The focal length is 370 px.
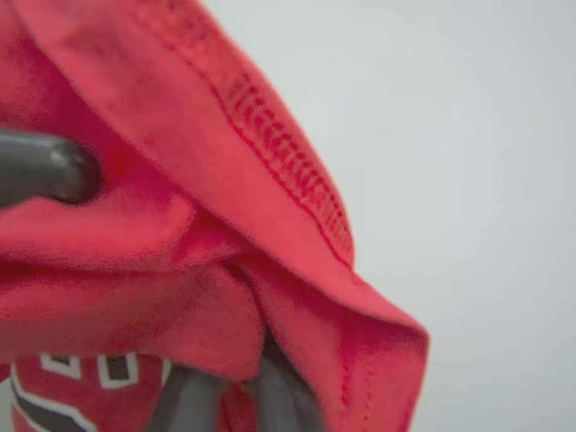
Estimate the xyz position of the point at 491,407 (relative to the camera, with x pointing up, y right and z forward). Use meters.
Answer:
(-0.267, 0.285, 0.510)

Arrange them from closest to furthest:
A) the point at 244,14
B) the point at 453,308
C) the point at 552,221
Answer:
the point at 552,221 → the point at 453,308 → the point at 244,14

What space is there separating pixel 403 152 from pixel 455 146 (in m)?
0.064

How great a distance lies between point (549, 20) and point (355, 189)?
0.282 metres

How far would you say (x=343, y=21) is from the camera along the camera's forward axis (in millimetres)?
550

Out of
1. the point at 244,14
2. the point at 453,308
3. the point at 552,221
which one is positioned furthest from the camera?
the point at 244,14

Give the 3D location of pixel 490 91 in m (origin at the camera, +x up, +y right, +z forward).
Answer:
(0.144, 0.235, 0.474)

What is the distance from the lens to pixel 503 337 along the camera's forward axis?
1.621ft

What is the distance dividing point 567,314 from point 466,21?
36.8cm

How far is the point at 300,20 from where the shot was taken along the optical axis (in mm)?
582

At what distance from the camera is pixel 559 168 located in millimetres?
448

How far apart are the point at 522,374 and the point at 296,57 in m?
0.547

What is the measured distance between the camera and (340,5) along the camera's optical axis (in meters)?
0.550

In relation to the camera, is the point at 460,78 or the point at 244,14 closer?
the point at 460,78

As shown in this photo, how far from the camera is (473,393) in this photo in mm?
520

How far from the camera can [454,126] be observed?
497mm

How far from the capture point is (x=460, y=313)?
1.700ft

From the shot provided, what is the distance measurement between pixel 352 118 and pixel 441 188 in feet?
0.519

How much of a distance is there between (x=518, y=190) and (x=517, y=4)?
0.205 m

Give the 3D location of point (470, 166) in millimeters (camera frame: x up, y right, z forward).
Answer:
(60, 225, 494)

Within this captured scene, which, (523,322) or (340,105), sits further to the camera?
(340,105)

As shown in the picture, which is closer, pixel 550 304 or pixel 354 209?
pixel 550 304

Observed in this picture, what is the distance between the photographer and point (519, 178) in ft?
1.537
